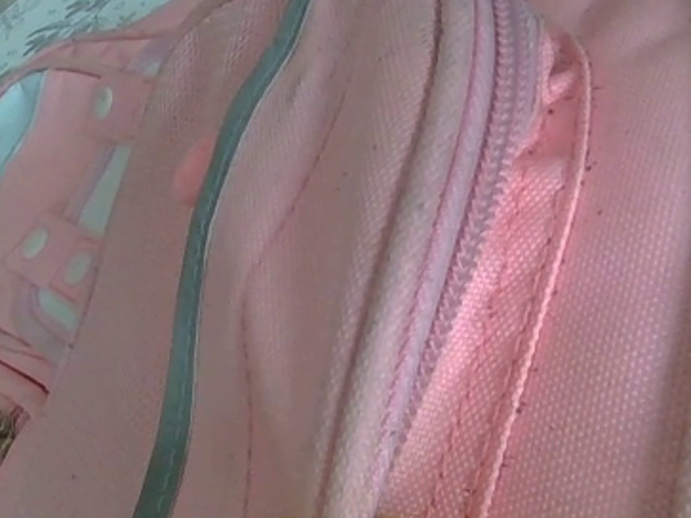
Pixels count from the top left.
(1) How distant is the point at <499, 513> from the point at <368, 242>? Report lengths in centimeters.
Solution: I'd say 4.1 cm.
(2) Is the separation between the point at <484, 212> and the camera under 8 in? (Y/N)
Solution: Y
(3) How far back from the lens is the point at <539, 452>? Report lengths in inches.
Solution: Its depth is about 4.0 in.
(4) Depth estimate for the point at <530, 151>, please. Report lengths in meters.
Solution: The depth is 0.123 m.
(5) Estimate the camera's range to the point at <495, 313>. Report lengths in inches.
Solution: 4.4 in or so.
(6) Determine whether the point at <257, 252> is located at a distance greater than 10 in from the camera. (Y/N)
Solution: N
